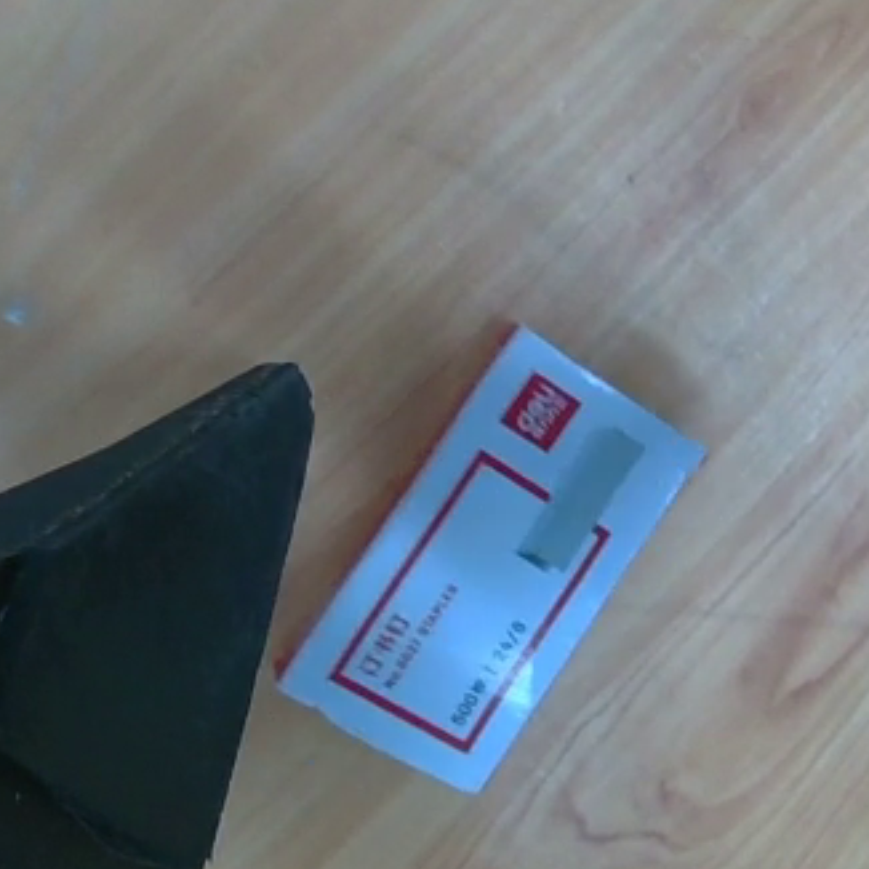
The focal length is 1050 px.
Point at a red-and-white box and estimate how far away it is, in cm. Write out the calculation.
Pixel: (438, 649)
Edge pixels: (373, 743), (611, 389)
Apparent size = √((611 - 373)² + (743 - 389)²) = 427 px
Physical size ≈ 6.8 cm
Distance from the camera = focal length × physical size / apparent size = 1050 × 6.8 / 427 = 16.7 cm
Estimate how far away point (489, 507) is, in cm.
16.8
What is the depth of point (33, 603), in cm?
7.9
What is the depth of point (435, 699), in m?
0.168
